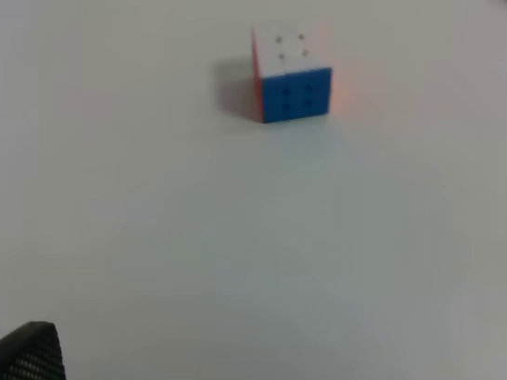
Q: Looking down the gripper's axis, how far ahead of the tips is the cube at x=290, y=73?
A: 32.6 cm
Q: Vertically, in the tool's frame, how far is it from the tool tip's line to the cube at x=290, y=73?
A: Up: 0.8 cm
